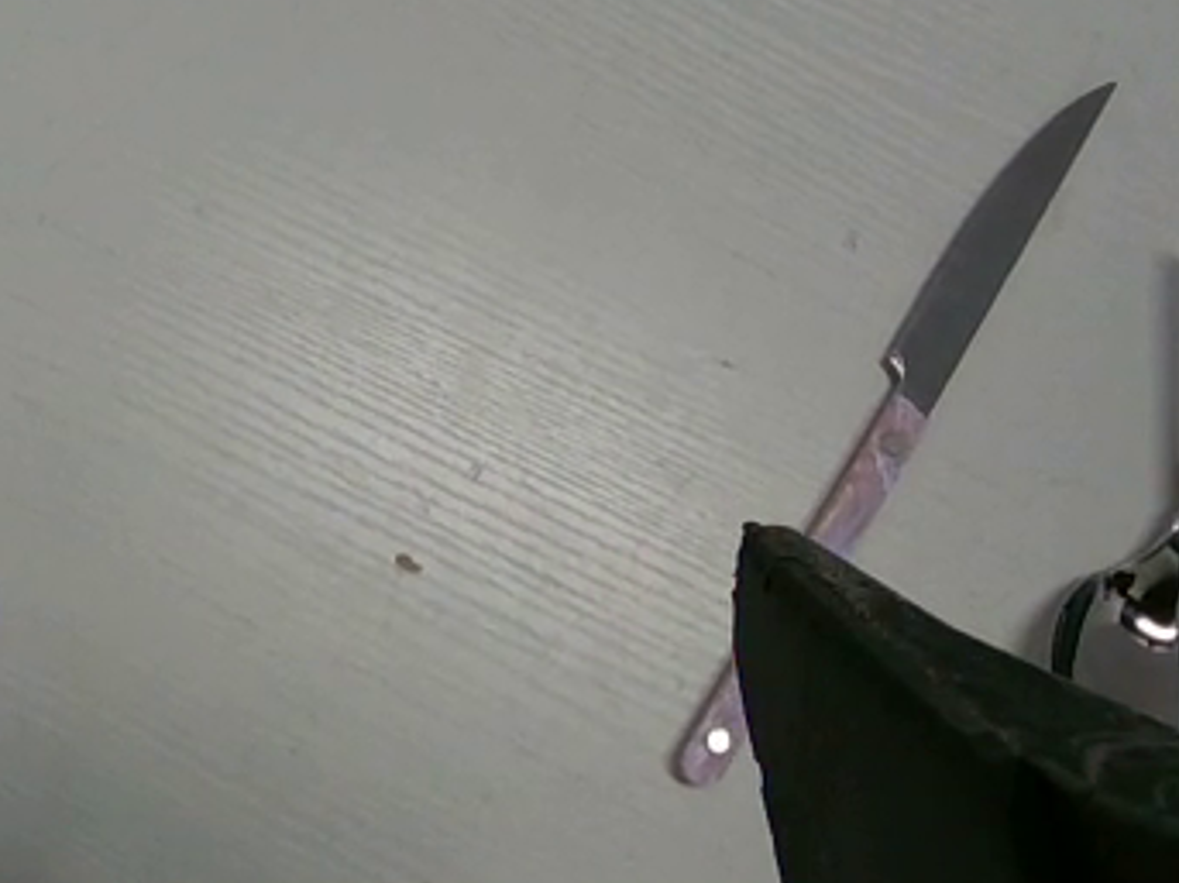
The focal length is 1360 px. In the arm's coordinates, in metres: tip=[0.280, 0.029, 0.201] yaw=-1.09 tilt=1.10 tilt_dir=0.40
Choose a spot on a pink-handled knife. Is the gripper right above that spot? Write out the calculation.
Pink-handled knife: pixel (991, 238)
Where the gripper would land: (261, 621)
Error right in the picture ≈ 0.201 m
Error up in the picture ≈ 0.108 m
Picture right, in the arm's axes = (cos(yaw), sin(yaw)) = (cos(-1.09), sin(-1.09)) = (0.462, -0.887)
Picture up, in the arm's axes = (-sin(yaw), cos(yaw)) = (0.887, 0.462)
Move = error right · picture right + error up · picture up = 0.201 · (0.462, -0.887) + 0.108 · (0.887, 0.462) = (0.189, -0.128) m
Target = tip + move = (0.280, 0.029) + (0.189, -0.128) = (0.469, -0.099) m
Distance to move = √(0.189² + (-0.128)²) = 0.228 m
Lined up (within 0.02 m)? 0.228 ≥ 0.02, so no
